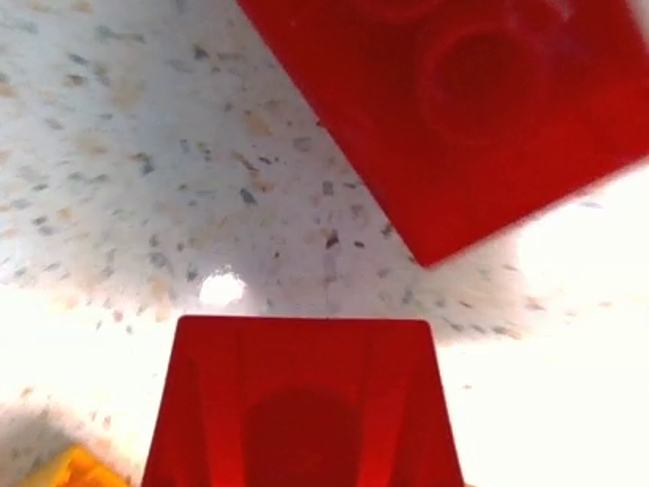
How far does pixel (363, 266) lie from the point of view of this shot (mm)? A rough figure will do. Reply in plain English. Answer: Approximately 104 millimeters.
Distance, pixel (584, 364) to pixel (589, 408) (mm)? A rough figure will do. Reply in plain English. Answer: It comes to 11 millimeters.
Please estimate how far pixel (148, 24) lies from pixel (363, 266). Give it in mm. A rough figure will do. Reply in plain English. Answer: I'd say 49 millimeters.
